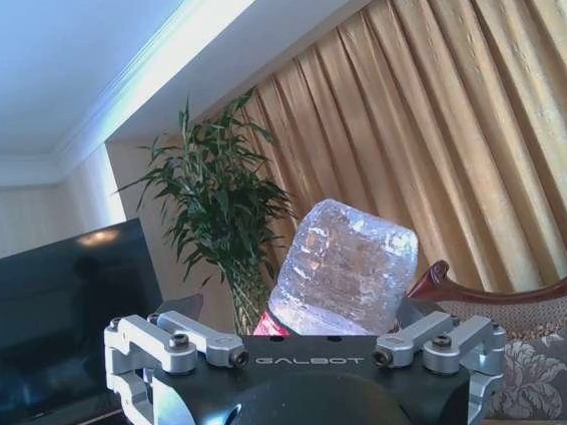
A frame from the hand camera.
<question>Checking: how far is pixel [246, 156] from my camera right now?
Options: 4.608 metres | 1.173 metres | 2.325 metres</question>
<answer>2.325 metres</answer>
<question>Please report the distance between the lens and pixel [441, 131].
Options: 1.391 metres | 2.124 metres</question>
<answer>2.124 metres</answer>
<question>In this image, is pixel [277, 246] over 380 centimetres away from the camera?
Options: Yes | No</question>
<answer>No</answer>
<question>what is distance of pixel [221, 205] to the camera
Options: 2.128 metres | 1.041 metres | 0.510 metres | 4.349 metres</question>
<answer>2.128 metres</answer>
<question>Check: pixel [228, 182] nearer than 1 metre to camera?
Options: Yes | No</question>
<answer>No</answer>
